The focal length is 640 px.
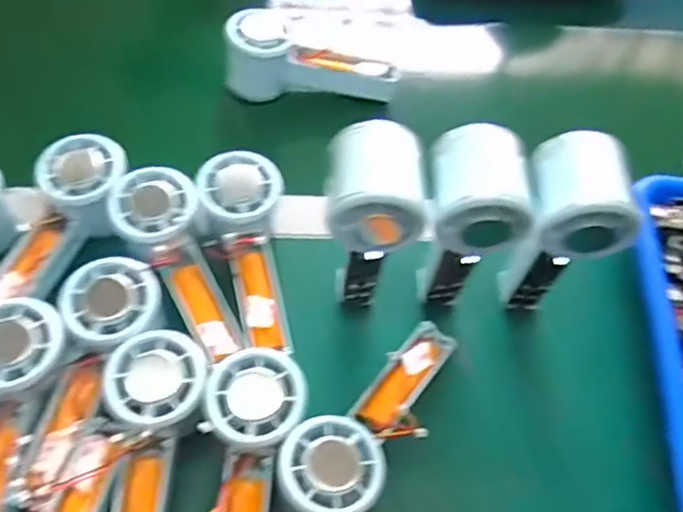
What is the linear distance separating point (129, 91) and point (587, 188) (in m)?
0.702

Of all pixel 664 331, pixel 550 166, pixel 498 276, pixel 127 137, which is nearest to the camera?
pixel 550 166

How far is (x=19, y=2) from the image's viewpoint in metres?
0.799

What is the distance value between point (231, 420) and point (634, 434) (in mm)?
261

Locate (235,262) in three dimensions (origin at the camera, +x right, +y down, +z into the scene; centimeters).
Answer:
(-7.3, 0.5, 44.1)

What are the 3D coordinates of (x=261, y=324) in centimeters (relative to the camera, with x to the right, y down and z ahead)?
(-5.3, 4.5, 42.1)

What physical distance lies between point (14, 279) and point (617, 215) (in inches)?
14.91

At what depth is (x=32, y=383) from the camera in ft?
1.228

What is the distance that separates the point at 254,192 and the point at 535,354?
234mm

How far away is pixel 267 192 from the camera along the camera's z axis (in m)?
0.449

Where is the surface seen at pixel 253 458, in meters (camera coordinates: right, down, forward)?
(-0.052, 0.119, 0.375)

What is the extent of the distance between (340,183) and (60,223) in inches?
8.48

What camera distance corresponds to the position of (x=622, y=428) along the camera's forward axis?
42.1cm

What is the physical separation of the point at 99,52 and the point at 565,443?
761 millimetres

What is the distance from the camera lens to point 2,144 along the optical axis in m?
0.799

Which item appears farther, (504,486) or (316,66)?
(316,66)

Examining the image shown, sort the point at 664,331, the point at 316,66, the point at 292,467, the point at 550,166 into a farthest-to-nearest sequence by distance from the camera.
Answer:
the point at 316,66
the point at 664,331
the point at 550,166
the point at 292,467

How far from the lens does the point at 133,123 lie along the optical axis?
35.38 inches

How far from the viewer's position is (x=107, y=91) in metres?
0.878

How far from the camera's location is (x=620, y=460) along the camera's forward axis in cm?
41.4

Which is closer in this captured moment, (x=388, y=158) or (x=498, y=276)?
(x=388, y=158)

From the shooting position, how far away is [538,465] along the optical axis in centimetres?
43.2

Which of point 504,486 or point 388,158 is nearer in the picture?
point 388,158
